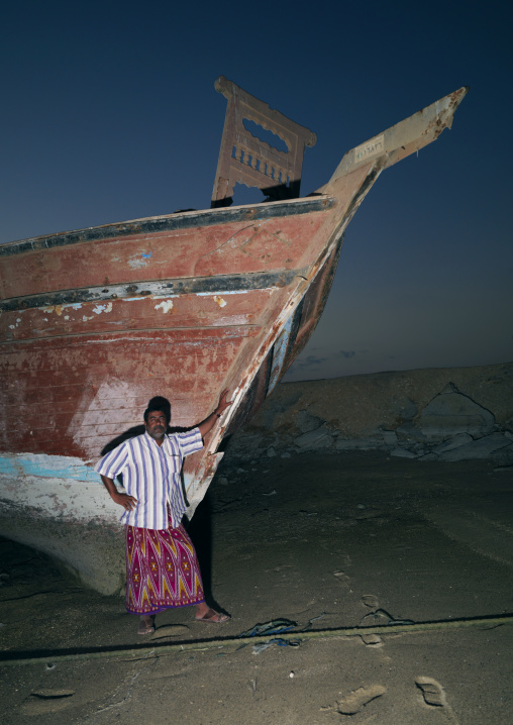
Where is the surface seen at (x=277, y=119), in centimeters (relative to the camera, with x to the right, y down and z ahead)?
(23, -269, 487)

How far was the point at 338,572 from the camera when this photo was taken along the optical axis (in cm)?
293

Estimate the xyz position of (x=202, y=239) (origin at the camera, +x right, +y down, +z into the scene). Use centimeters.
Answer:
(-39, -89, 317)

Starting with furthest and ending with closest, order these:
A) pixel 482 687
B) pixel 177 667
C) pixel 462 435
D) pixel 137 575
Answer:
pixel 462 435 → pixel 137 575 → pixel 177 667 → pixel 482 687

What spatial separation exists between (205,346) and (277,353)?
37.8 inches

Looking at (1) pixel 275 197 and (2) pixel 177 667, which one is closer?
(2) pixel 177 667

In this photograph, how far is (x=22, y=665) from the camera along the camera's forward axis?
226 centimetres

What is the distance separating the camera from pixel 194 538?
4207mm

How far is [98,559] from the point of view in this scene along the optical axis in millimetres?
3326

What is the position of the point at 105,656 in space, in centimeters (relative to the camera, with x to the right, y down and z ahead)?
(-79, 153, 228)

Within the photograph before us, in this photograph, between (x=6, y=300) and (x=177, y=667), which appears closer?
(x=177, y=667)

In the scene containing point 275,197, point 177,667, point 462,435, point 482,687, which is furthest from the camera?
point 462,435

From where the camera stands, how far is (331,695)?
1763mm

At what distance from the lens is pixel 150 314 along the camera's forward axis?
322 cm

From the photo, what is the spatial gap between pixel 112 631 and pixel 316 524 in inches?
81.1

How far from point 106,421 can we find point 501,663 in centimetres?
268

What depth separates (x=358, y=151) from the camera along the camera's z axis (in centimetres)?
291

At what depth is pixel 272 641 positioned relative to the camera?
2.18 metres

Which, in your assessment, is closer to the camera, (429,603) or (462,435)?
(429,603)

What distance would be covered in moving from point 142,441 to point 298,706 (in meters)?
1.57

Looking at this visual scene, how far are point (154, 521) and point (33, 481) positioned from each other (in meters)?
1.45

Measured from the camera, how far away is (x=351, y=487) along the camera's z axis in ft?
17.2

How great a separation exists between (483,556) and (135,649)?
2.27m
